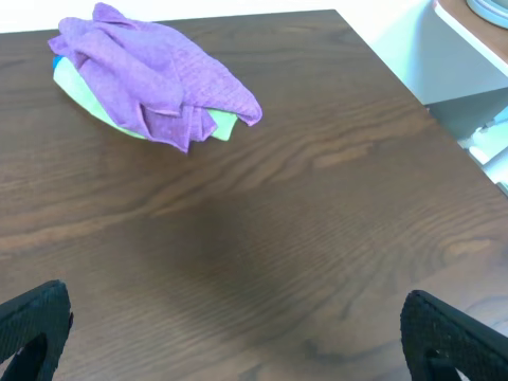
By how much should the gripper move forward to bring its tips level with the purple textured cloth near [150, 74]? 31.3 cm.
How far left or right should I steer the arm to line up with the purple textured cloth? 9.2 cm left.
Wrist camera view: which way, up or down, to aim the gripper at the purple textured cloth? Up.
